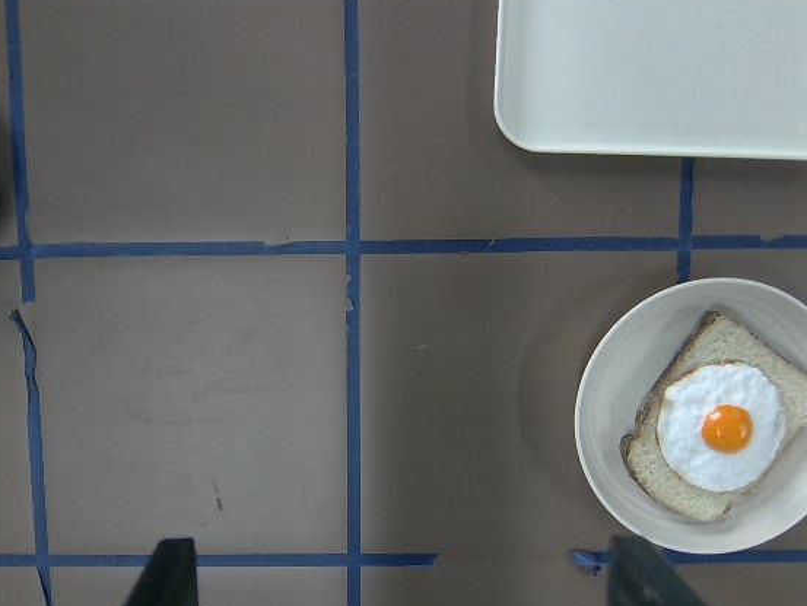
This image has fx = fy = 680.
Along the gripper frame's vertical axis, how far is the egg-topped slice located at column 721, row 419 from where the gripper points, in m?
0.052 down
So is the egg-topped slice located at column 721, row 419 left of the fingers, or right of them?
right
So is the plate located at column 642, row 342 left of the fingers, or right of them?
right
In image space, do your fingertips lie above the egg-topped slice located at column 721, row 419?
no
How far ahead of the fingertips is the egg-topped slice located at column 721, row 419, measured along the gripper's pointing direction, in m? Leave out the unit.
0.307
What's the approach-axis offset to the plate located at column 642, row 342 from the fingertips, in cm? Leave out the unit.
33.4
